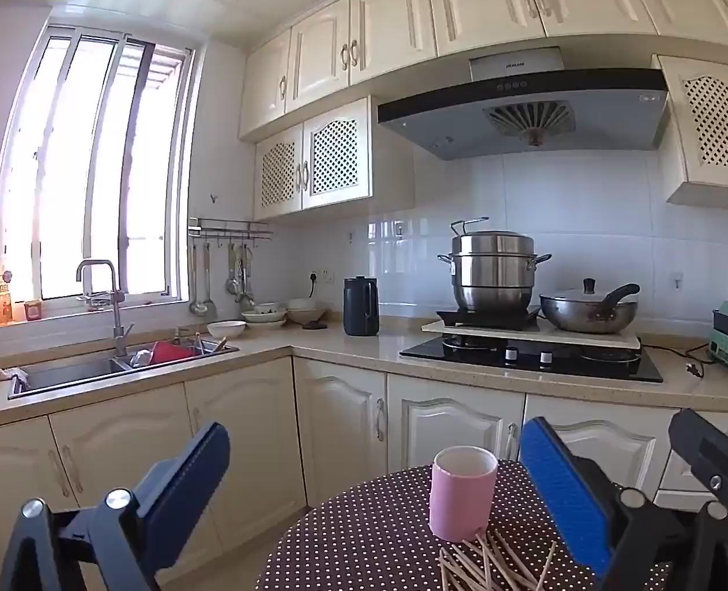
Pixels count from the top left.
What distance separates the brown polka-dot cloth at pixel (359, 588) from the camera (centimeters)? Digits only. 29.4
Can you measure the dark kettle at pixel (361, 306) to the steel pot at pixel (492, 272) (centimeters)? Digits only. 55.7
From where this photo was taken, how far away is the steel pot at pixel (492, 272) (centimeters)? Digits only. 101.3
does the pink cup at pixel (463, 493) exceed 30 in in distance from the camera no
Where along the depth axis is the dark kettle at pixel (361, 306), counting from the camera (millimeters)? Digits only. 1389
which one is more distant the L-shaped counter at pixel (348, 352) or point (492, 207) point (492, 207)
